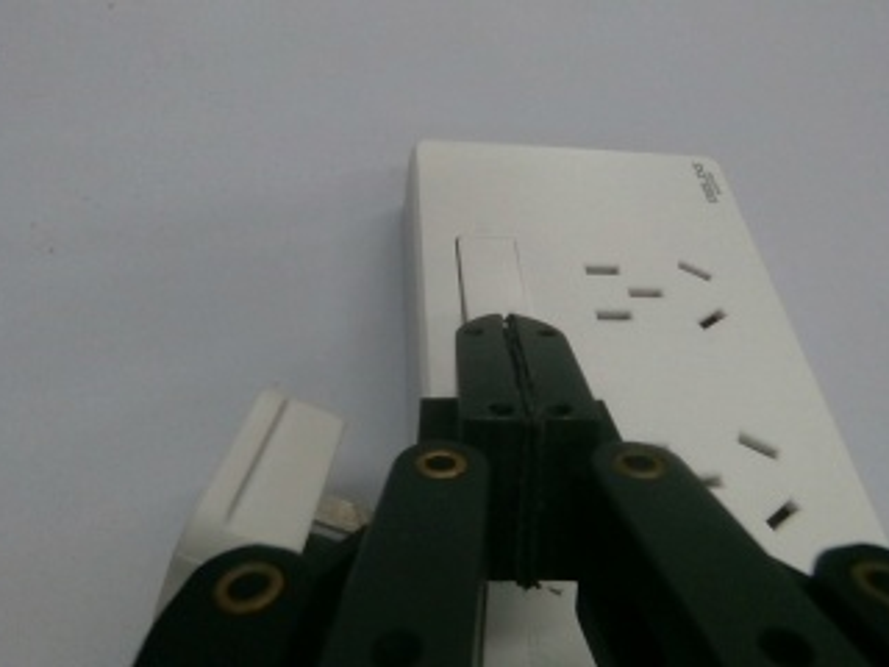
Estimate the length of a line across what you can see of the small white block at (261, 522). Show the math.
True size ≈ 1.6 cm
Opposite edges: (204, 493), (303, 543)
Apparent size = √((303 − 204)² + (543 − 493)²) = 111 px
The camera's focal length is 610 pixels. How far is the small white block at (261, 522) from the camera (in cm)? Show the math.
Distance = focal length × true size ÷ apparent size = 610 × 1.6 ÷ 111 = 8.8 cm
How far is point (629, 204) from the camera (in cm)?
15.3
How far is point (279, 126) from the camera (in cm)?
19.0
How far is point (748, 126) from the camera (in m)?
0.219
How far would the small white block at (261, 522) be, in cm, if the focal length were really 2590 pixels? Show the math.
Distance = focal length × true size ÷ apparent size = 2590 × 1.6 ÷ 111 = 37.3 cm
